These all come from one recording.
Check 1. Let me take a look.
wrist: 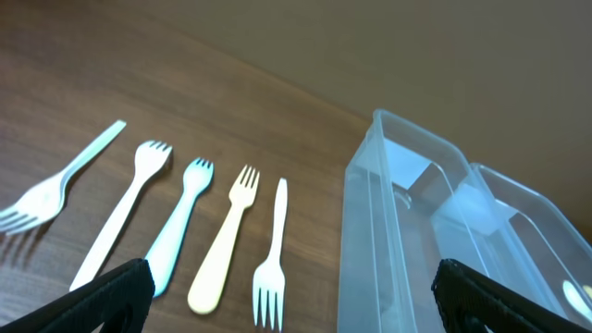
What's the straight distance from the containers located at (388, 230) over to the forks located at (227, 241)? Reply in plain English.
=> Roughly 13.6 centimeters in a straight line.
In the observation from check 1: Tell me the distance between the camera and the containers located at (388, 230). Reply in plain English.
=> Close to 21.4 centimeters.
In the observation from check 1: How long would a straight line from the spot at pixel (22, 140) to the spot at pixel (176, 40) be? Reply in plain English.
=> Around 33.5 centimeters.
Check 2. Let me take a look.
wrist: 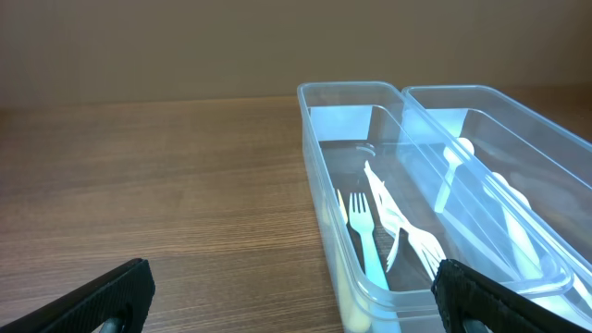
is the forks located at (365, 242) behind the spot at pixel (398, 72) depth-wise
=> nope
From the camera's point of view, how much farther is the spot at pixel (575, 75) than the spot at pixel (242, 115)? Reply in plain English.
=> The gap is 14.1 centimeters.
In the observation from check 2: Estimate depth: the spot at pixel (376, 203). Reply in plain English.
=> Its depth is about 36.2 centimeters.
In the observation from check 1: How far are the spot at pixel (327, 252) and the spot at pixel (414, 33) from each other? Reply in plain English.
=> 40.7 centimeters
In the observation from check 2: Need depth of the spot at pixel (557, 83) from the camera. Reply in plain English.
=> Roughly 69.0 centimeters from the viewpoint.
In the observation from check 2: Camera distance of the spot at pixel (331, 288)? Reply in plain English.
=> 27.1 centimeters.
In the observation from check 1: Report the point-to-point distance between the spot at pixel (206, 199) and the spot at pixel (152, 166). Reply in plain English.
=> About 5.8 centimeters apart.
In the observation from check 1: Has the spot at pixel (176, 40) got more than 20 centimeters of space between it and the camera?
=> yep
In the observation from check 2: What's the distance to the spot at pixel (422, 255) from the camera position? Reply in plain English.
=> Approximately 30.0 centimeters.
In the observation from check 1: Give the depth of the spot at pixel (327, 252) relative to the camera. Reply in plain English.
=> Close to 30.3 centimeters.
